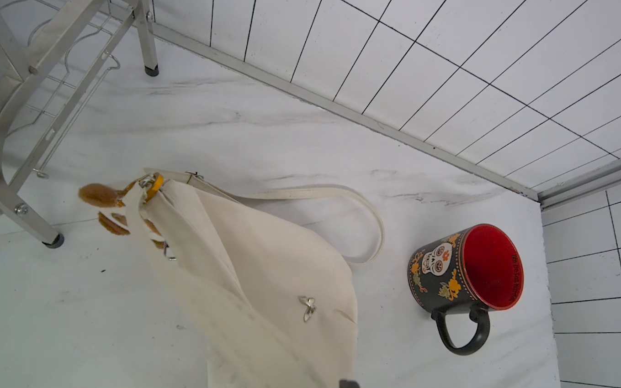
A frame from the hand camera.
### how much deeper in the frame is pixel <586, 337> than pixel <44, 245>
~18.6 cm

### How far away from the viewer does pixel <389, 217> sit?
~47.4 cm

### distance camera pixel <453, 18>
~37.4 cm

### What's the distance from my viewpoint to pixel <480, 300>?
~34.4 cm

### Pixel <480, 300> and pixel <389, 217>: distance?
~17.1 cm

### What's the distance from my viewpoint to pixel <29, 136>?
~33.8 cm

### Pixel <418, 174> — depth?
~52.9 cm

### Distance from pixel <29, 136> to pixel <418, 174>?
~51.8 cm

